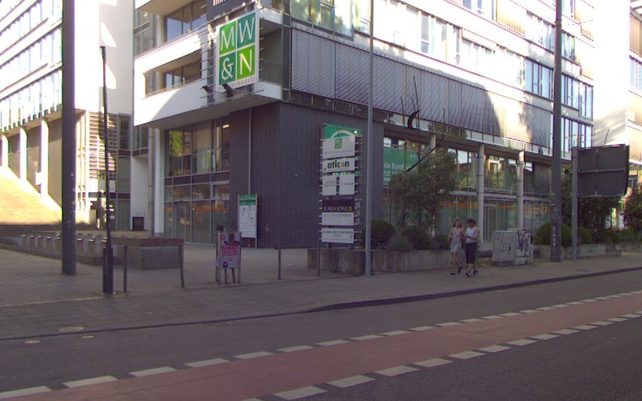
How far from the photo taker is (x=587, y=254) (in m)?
27.7

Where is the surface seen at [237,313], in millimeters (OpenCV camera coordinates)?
(-1595, 2056, 10652)

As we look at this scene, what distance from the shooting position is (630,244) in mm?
36464

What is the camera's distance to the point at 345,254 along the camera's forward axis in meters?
17.1

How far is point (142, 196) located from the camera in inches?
1791

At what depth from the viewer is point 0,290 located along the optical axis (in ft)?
37.6

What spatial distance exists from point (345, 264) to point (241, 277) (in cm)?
365

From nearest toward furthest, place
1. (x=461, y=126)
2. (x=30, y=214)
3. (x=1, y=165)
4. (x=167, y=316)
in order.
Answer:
(x=167, y=316)
(x=461, y=126)
(x=30, y=214)
(x=1, y=165)

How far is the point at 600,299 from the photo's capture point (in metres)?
12.9

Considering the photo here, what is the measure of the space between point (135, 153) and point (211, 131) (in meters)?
18.4

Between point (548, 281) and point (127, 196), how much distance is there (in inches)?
1386

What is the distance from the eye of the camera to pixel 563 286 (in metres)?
16.1

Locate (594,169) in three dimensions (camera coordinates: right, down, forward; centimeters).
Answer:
(1207, -129, 2644)

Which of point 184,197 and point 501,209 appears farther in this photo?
point 501,209

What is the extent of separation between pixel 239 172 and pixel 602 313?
731 inches

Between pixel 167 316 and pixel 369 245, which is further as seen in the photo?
pixel 369 245

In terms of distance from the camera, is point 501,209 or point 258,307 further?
point 501,209

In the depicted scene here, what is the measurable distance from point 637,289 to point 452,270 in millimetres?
5186

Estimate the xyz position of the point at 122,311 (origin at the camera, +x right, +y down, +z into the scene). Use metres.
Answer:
(-3.62, 1.94, 10.09)

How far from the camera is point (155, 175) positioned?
3207 cm

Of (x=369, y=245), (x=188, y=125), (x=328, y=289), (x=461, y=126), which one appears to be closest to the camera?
(x=328, y=289)

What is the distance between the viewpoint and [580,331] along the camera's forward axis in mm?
8810

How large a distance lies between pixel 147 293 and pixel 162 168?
70.1ft
